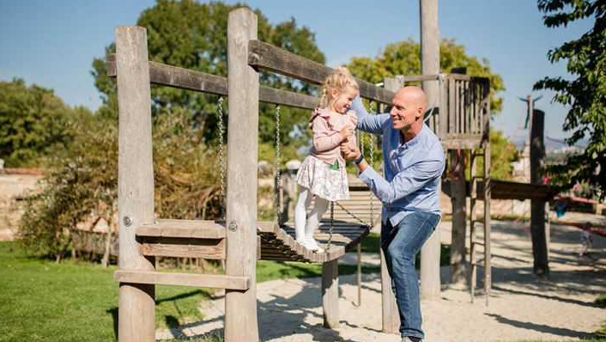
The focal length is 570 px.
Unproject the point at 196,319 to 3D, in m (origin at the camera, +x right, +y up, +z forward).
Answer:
(-1.48, -2.04, 7.94)

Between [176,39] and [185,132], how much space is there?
866 inches

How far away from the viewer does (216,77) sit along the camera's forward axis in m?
5.52

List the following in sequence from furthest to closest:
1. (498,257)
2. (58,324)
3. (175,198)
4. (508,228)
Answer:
(508,228) → (498,257) → (175,198) → (58,324)

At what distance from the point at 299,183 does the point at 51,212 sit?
362 inches

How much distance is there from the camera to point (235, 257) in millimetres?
4211

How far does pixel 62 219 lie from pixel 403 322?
10.2 meters

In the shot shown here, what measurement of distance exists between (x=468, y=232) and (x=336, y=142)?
19988 mm

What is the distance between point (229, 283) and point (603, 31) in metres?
7.23

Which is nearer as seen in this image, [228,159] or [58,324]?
[228,159]

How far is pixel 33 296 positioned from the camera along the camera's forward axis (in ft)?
26.7

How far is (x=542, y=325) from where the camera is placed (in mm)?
7751

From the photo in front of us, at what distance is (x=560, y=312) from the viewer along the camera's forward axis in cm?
874

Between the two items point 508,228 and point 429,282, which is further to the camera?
point 508,228

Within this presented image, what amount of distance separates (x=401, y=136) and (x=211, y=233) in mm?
1669

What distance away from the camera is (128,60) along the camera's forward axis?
440cm

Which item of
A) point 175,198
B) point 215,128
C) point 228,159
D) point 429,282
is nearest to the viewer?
point 228,159

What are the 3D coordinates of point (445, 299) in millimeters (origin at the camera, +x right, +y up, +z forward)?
(2420, -2186, 9795)

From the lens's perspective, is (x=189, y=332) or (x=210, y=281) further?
(x=189, y=332)

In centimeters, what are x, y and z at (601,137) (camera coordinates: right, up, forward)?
(426, 48, 820)

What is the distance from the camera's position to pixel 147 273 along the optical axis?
4352mm

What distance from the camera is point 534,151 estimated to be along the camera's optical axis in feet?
41.5

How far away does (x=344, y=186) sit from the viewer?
5.12 m
